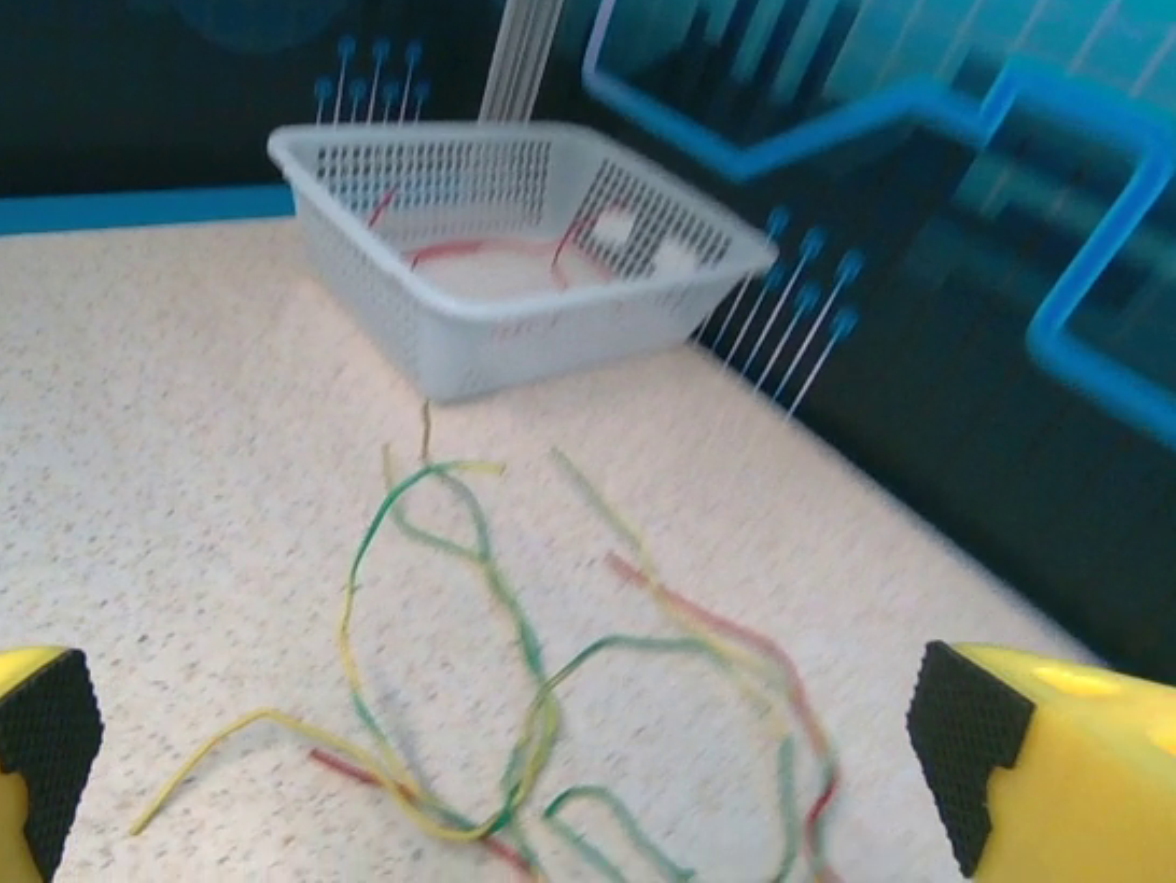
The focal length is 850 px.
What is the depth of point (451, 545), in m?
0.478
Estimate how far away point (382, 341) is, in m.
0.599
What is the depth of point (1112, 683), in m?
0.077
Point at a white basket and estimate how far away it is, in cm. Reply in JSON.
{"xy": [446, 181], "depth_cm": 74.1}
